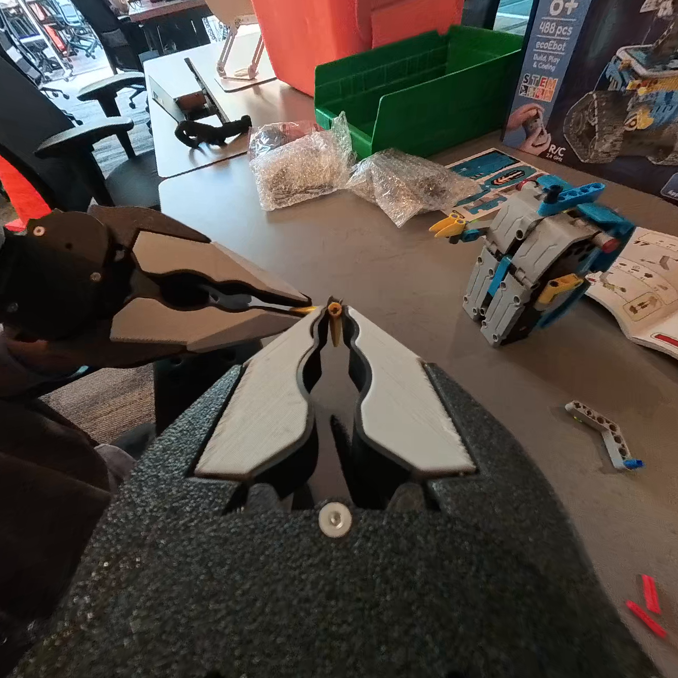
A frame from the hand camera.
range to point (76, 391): 1.129 m
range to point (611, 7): 0.288 m
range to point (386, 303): 0.301 m
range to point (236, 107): 0.721 m
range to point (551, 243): 0.174 m
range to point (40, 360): 0.212 m
